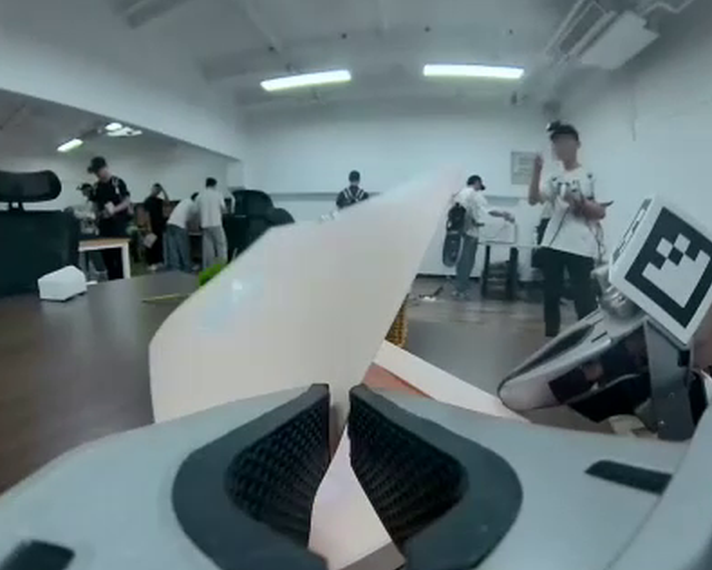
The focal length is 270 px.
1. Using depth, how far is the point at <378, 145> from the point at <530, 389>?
4.71 meters.
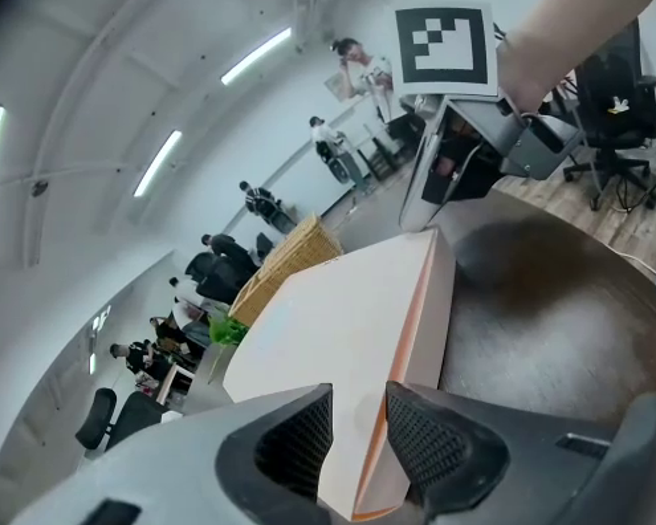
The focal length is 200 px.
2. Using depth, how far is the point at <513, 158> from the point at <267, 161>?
4.65 meters.
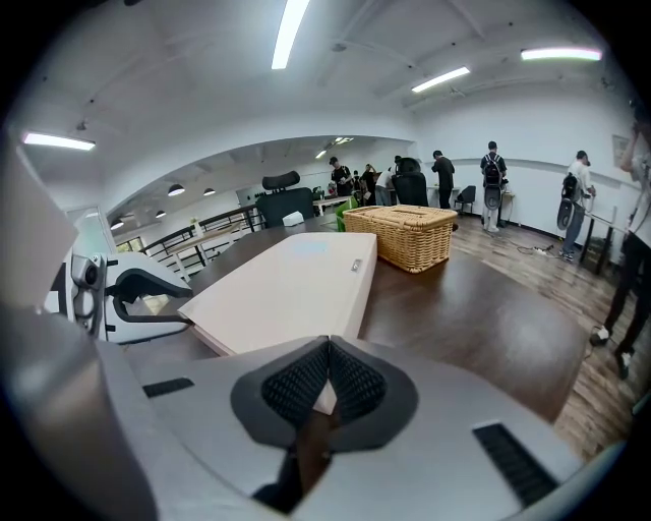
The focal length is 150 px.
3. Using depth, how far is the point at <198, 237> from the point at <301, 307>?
2.68 meters.
